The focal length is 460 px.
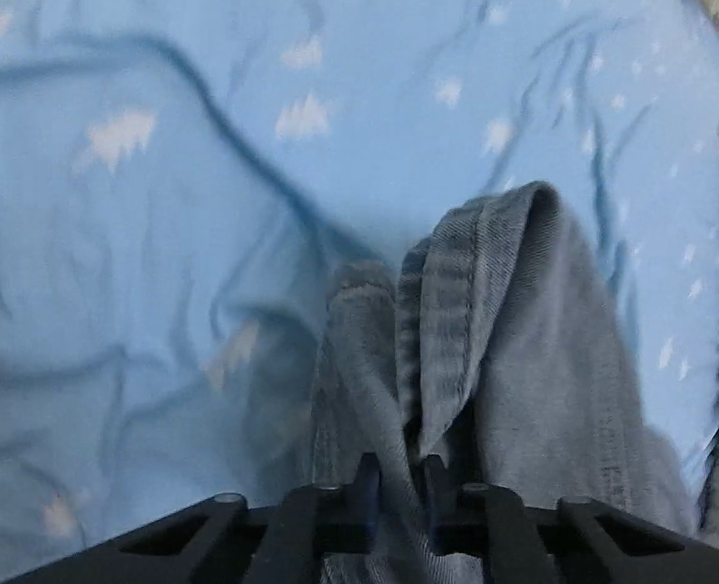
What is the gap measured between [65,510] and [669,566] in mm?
221

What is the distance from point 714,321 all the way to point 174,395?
64.1 cm

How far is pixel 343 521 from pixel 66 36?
0.269 meters

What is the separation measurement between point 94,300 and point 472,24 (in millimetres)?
342

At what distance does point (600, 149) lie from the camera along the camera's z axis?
0.394 meters

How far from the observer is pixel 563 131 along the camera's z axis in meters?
0.367

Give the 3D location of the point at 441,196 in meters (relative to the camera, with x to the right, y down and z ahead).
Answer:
(0.051, -0.062, 0.289)

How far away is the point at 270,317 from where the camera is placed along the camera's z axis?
0.736ft

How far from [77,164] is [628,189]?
467 millimetres

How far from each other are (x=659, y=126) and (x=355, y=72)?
0.454 meters

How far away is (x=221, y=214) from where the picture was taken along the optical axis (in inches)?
8.75

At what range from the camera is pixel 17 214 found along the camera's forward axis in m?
0.173

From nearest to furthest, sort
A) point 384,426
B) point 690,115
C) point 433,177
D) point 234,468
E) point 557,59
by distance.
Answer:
point 384,426 → point 234,468 → point 433,177 → point 557,59 → point 690,115

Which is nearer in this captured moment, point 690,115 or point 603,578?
point 603,578

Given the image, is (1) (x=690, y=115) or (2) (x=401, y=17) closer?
(2) (x=401, y=17)

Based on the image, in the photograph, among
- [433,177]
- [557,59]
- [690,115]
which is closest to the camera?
[433,177]

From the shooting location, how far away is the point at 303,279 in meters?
0.236

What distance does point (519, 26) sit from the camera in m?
0.366

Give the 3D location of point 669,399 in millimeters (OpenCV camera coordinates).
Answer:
(333, 106, 408)

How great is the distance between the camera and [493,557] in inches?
2.54

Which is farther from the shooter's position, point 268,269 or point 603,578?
point 268,269

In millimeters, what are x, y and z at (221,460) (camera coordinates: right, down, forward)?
(-66, 77, 202)

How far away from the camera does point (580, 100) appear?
1.288 ft
